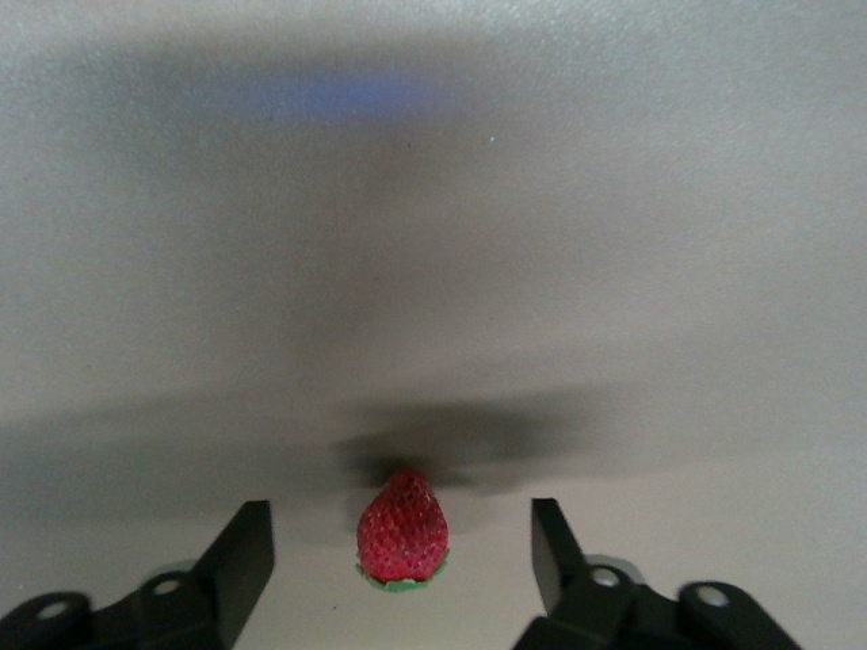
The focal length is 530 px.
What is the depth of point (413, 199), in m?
0.133
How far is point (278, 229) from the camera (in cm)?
13.5
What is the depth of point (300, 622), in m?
0.213
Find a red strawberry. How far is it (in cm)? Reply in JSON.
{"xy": [401, 527], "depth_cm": 15.8}
